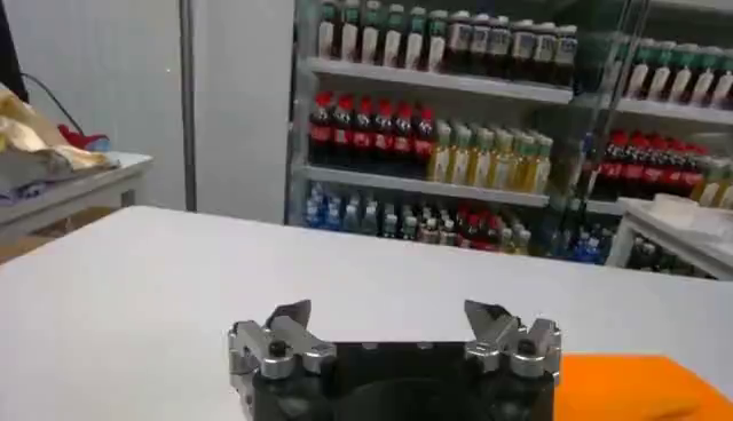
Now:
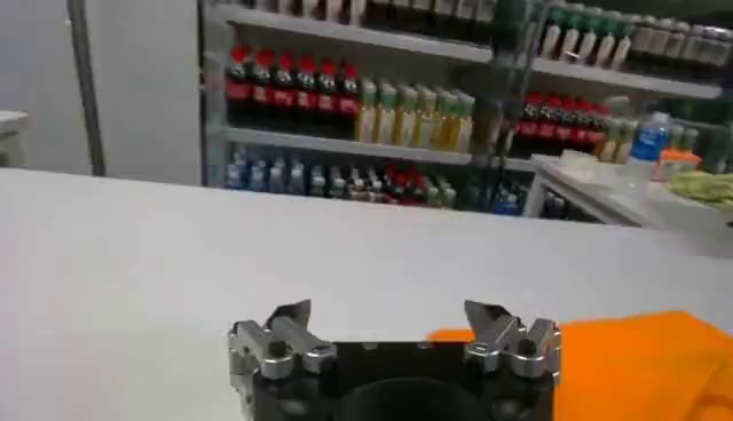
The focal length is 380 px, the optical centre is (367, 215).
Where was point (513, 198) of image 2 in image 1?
[595, 242]
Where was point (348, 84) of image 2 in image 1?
[424, 126]
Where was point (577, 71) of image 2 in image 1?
[670, 110]
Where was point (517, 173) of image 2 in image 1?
[599, 216]
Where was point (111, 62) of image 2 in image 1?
[210, 108]
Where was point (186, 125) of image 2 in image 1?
[268, 163]
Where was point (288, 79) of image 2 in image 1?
[367, 122]
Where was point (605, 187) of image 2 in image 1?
[707, 233]
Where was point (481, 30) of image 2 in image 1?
[561, 72]
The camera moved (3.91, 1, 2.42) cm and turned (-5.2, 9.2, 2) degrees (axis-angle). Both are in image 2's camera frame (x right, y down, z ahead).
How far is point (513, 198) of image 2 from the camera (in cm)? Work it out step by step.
Same point in image 1: (595, 242)
Lens distortion: small
Corrected for the turn = (595, 242) rotated by (5.2, -9.2, -2) degrees = (519, 200)
Shift in x = 519 − 513 = 6 px, too small to triangulate
Depth by eye ≈ 150.4 cm
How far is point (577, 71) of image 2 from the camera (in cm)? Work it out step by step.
Same point in image 1: (670, 110)
Lens distortion: small
Corrected for the turn = (670, 110) rotated by (5.2, -9.2, -2) degrees = (584, 76)
Shift in x = 584 − 577 = 7 px, too small to triangulate
Depth by eye ≈ 135.8 cm
